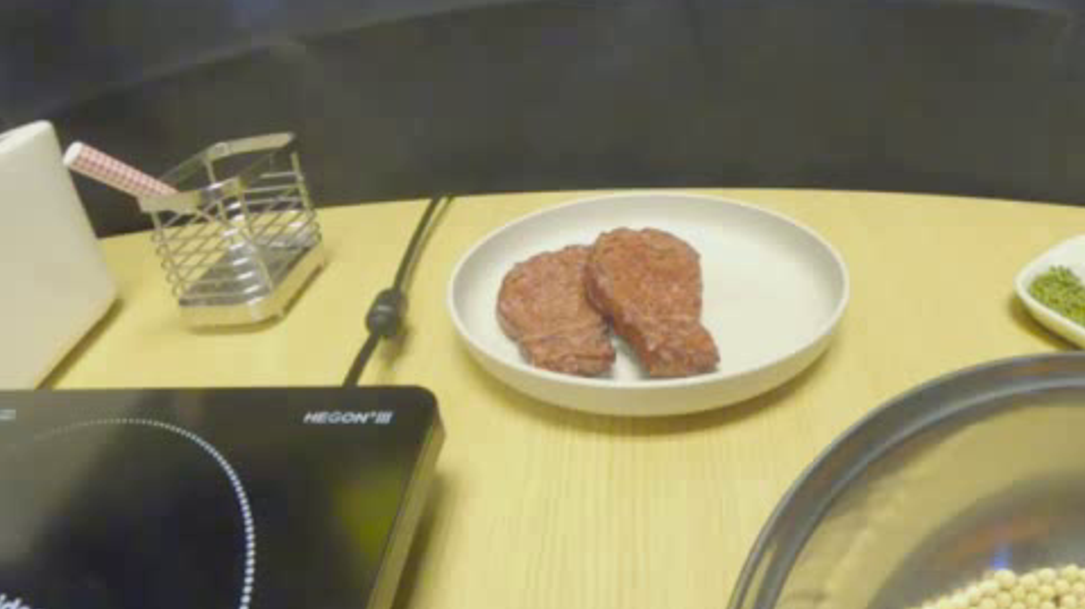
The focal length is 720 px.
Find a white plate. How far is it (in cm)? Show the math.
Location: (775, 279)
Opposite edges: (449, 304), (846, 304)
Size in the image = 846 − 449 = 397 px
True size ≈ 21.3 cm
Distance = focal length × true size ÷ size in the image = 720 × 21.3 ÷ 397 = 38.6 cm
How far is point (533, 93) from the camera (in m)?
0.510
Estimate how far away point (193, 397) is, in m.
0.248
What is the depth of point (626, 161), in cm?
54.8
